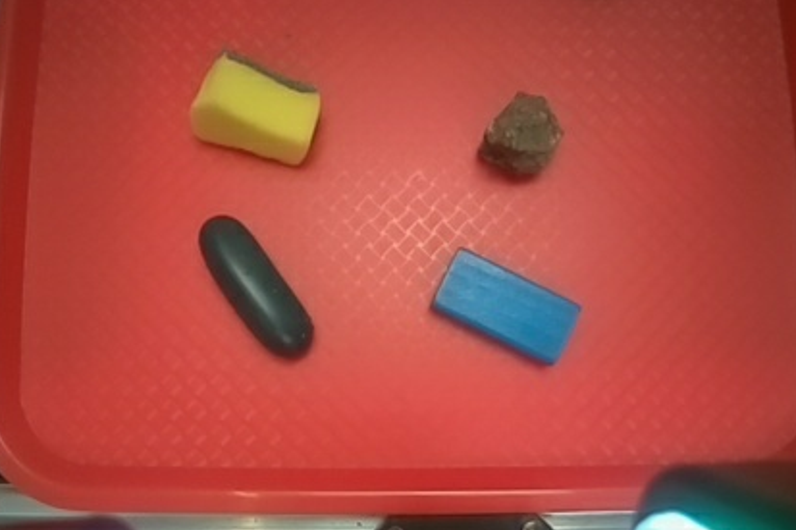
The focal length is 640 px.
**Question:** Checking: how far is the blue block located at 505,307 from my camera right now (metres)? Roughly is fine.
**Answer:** 0.27

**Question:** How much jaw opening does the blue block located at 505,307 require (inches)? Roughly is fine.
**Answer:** 1

